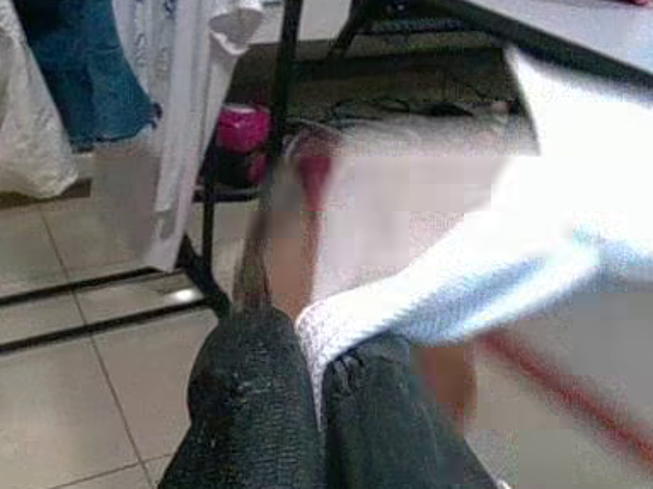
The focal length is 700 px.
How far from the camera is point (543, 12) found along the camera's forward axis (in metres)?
0.69

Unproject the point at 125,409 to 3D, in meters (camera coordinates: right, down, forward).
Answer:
(-0.304, 0.250, 1.012)

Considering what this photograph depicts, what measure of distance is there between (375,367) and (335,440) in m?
0.01

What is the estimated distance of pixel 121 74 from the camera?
2.804 ft

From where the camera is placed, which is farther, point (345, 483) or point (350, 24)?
point (350, 24)

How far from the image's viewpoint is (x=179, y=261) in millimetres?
1328

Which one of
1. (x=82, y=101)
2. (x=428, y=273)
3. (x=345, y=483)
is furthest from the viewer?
(x=82, y=101)

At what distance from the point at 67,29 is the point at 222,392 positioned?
2.910 ft

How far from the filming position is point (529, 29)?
0.65 meters

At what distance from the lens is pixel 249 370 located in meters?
0.07

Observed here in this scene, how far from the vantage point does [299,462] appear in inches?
2.42

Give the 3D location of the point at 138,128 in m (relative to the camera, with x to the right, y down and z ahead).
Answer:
(-0.242, -0.149, 0.887)

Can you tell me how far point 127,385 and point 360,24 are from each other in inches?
25.53

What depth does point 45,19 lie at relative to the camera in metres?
0.85

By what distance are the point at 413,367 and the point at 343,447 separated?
0.047ft

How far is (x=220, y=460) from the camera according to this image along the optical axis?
0.06m

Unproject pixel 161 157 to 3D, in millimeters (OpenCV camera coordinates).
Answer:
(-260, -135, 1079)

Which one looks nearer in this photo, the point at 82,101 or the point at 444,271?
the point at 444,271

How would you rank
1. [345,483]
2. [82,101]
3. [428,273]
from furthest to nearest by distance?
1. [82,101]
2. [428,273]
3. [345,483]

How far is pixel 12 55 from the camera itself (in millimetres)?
814

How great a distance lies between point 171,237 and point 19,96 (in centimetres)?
37.5
